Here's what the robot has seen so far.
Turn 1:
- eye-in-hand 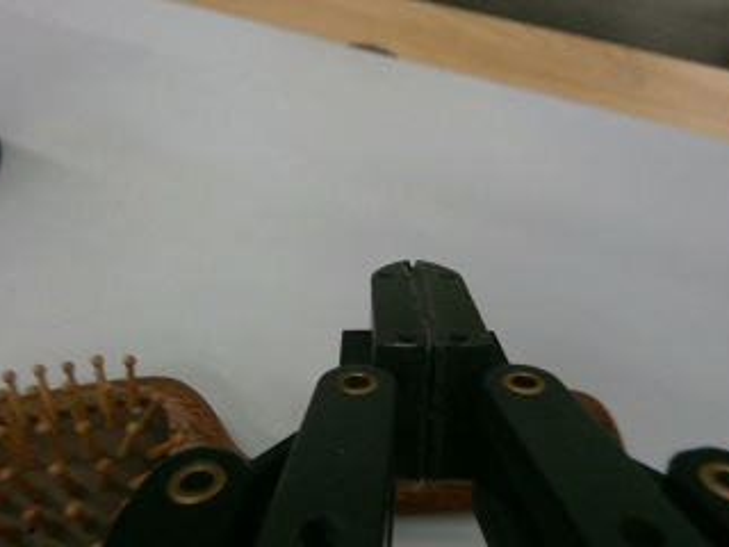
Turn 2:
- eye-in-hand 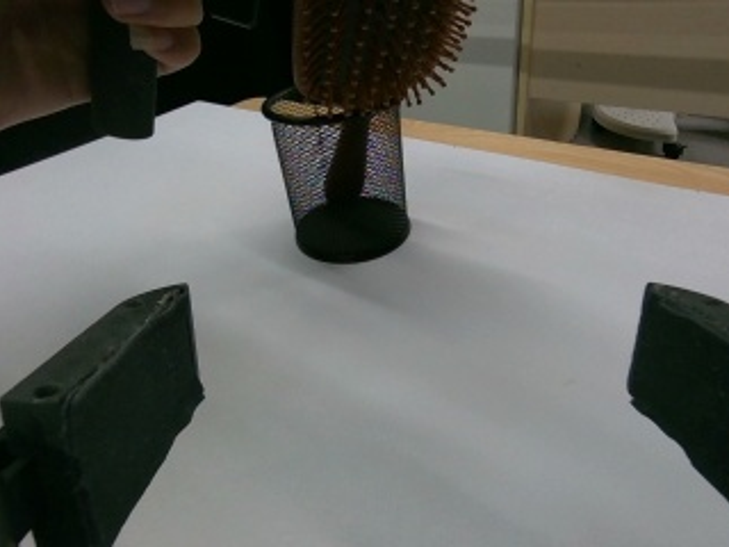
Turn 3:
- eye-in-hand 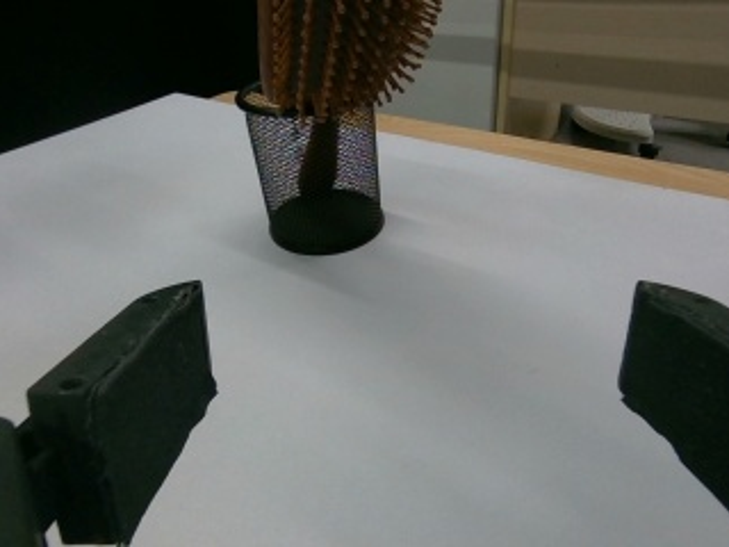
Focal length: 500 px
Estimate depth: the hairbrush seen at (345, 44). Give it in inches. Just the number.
8.6
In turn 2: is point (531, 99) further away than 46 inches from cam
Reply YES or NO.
YES
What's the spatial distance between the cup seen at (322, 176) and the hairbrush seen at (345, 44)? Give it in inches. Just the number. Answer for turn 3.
3.9
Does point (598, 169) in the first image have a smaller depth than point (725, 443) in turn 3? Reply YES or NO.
NO
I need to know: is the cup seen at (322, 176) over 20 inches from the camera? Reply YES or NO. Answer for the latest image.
NO
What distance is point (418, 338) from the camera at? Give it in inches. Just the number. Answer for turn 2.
10.5
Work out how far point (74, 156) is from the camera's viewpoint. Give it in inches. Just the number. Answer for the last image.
20.4
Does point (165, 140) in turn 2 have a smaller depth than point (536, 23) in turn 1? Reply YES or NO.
YES
